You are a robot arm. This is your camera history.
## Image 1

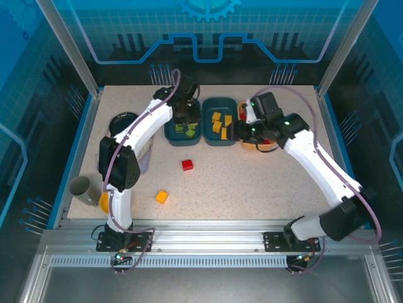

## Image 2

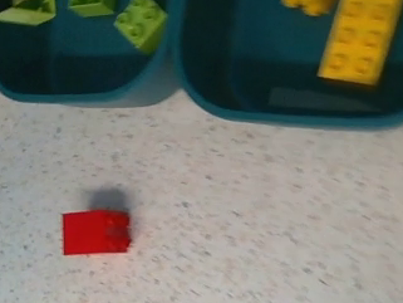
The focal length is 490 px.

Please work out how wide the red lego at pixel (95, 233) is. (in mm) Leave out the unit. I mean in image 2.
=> 32
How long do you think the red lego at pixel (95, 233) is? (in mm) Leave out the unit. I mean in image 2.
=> 52
